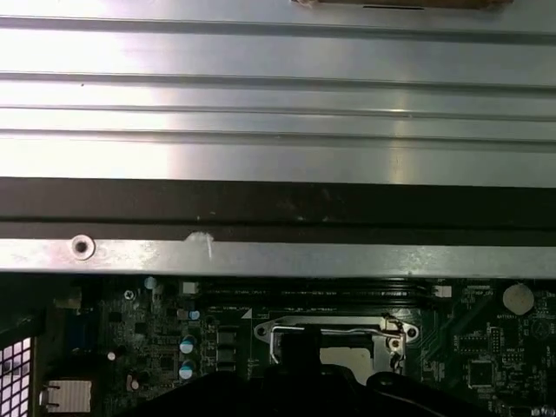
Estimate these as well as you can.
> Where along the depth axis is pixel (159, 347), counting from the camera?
~21.3cm
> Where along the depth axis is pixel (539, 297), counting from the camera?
~22.1cm
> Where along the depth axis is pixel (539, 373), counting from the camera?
~21.9cm
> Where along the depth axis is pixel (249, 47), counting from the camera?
~24.0cm
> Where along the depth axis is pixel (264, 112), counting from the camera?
~24.5cm
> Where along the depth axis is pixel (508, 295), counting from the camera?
~21.5cm
